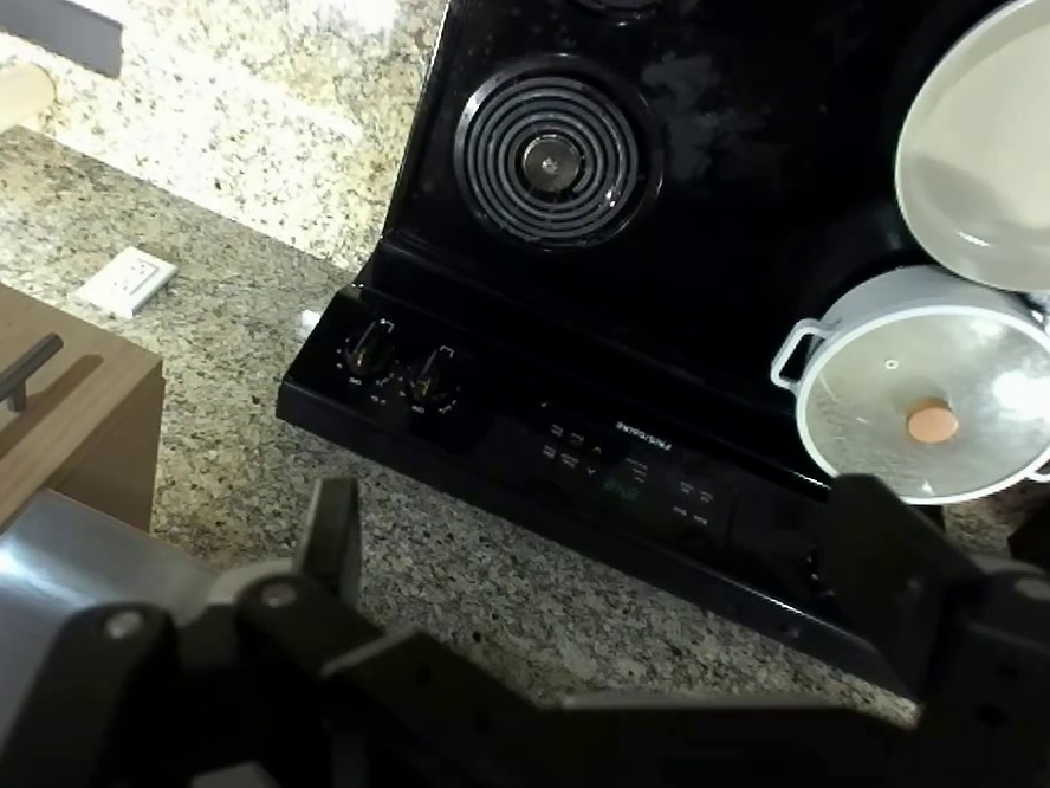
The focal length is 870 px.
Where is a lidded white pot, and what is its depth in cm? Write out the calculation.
Pixel: (974, 389)
Endpoints: (874, 277), (983, 495)
Apparent size = sqrt((983 - 874)^2 + (495 - 277)^2) = 244 px
Actual size ≈ 25.1 cm
Distance from the camera = focal length * actual size / apparent size = 870 * 25.1 / 244 = 89.5 cm
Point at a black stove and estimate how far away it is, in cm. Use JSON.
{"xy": [737, 236], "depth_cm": 96.5}
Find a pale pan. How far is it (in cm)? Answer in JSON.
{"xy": [1047, 143], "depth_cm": 80.6}
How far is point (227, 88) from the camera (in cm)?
109.0
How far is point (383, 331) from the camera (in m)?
0.956
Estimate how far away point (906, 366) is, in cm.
88.0
